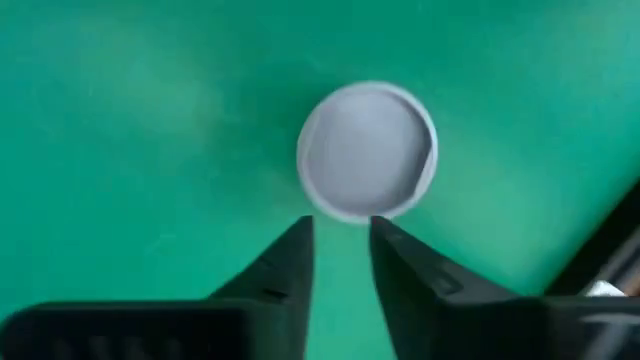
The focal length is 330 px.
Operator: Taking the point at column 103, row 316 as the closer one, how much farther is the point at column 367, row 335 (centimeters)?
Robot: about 17.9 centimetres
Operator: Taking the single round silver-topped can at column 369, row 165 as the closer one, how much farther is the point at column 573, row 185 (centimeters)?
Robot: about 3.1 centimetres
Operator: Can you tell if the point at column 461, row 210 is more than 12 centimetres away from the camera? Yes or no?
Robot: yes
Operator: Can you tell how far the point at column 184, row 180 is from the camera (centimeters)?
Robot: about 18.9 centimetres
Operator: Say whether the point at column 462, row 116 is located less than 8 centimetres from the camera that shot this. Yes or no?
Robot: no
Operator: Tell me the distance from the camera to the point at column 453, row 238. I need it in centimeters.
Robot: about 19.8 centimetres
